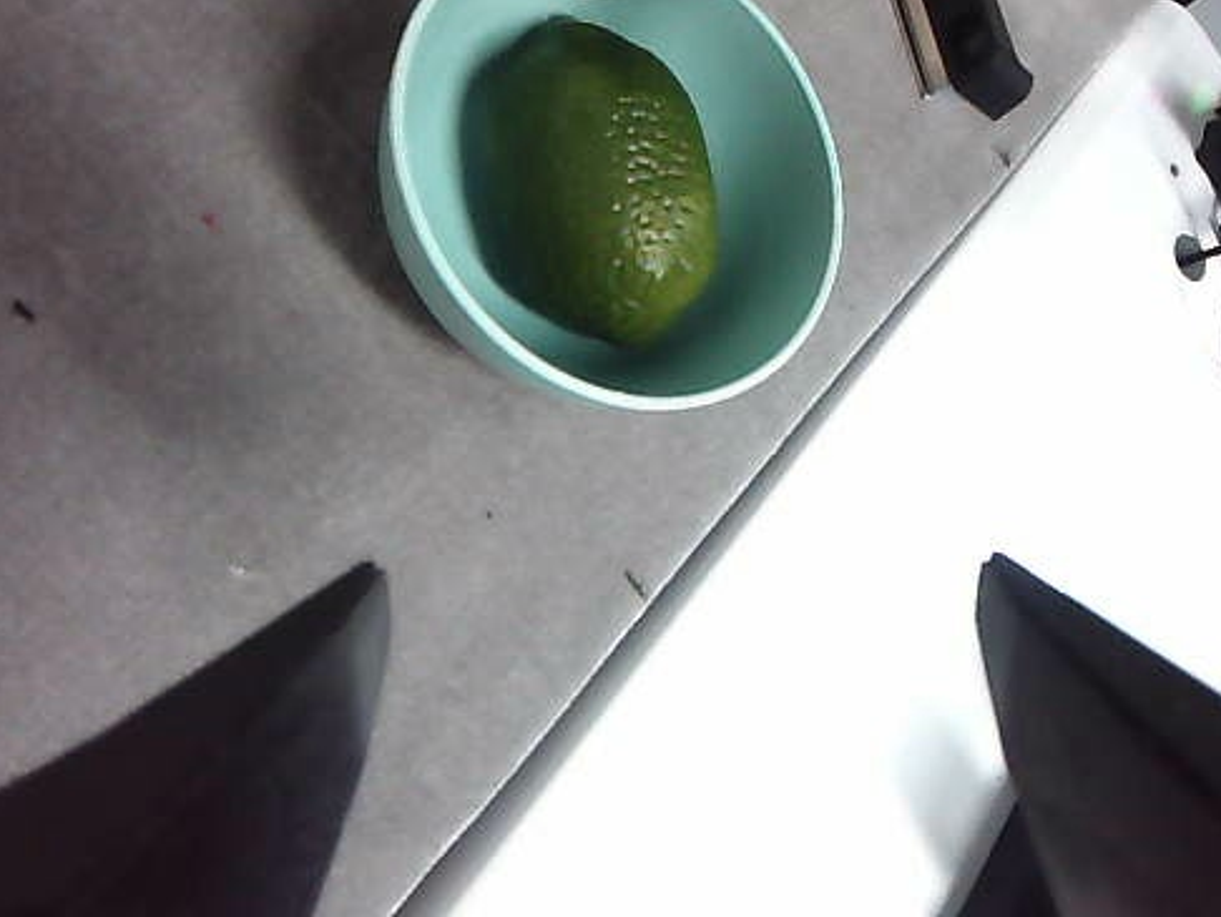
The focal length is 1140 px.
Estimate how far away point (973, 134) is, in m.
0.414
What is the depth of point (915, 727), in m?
0.345
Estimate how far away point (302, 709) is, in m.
0.099
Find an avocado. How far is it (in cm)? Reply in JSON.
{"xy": [596, 179], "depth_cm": 26.5}
